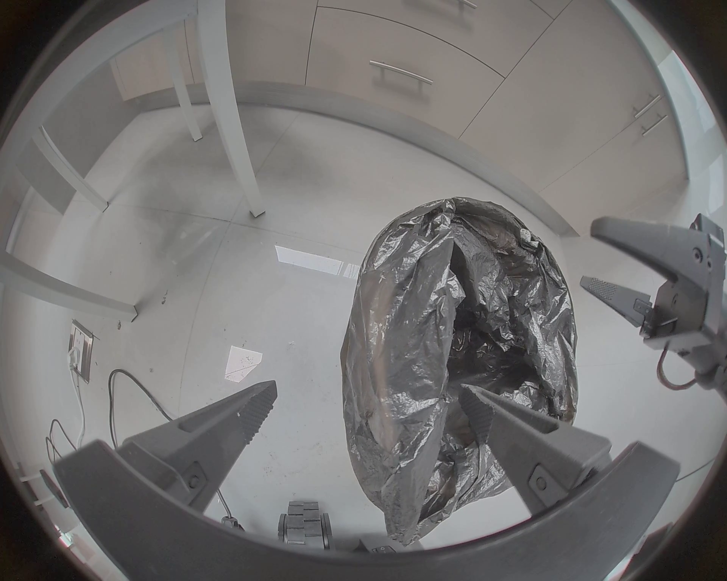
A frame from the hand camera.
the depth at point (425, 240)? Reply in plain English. The estimated depth of point (425, 240) from the camera is 10.4 cm.
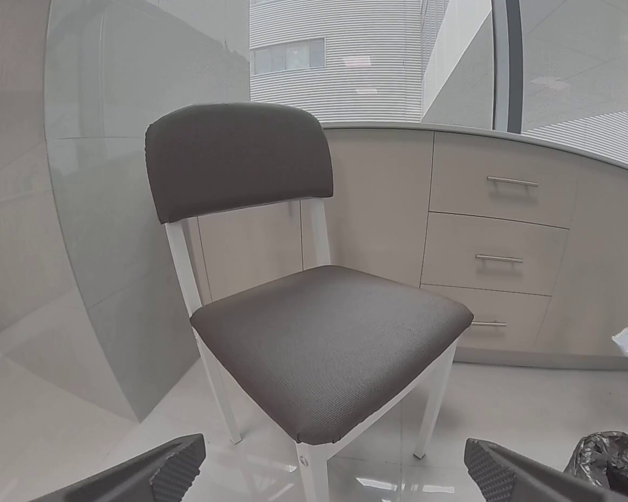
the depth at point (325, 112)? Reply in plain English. The estimated depth of point (325, 112) from the camera is 132.8 cm.
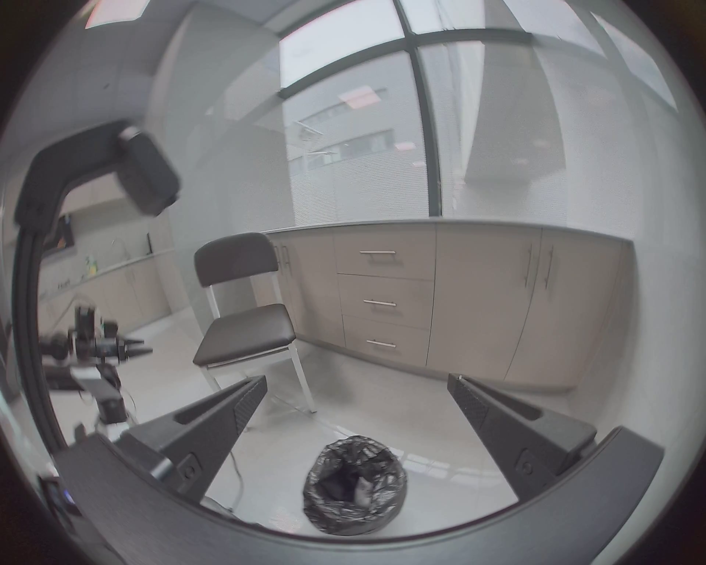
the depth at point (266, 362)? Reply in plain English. The estimated depth of point (266, 362) from the camera is 61.9 cm.
